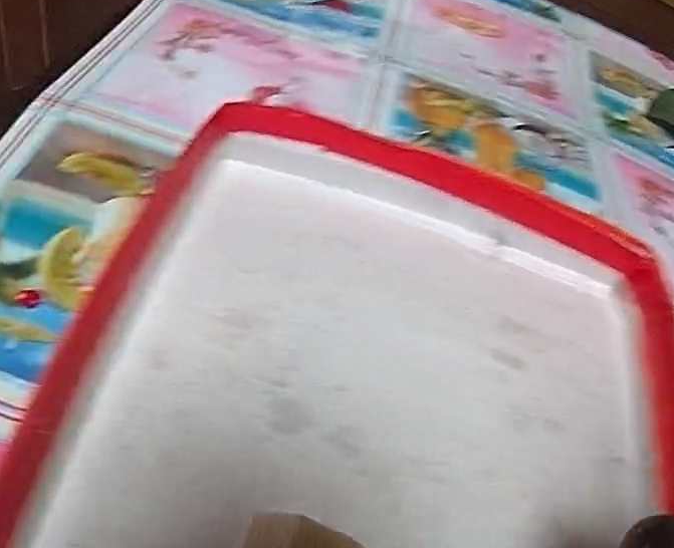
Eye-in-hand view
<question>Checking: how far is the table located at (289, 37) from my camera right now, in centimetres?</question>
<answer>approx. 36.2 cm</answer>
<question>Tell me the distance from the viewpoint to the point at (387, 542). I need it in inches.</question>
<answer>approx. 6.4 in</answer>
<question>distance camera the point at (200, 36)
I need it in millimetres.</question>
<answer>approx. 333 mm</answer>
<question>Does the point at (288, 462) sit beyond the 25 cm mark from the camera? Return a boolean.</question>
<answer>false</answer>
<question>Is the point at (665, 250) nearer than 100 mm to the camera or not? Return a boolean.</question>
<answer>false</answer>
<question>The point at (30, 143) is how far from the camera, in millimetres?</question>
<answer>approx. 236 mm</answer>
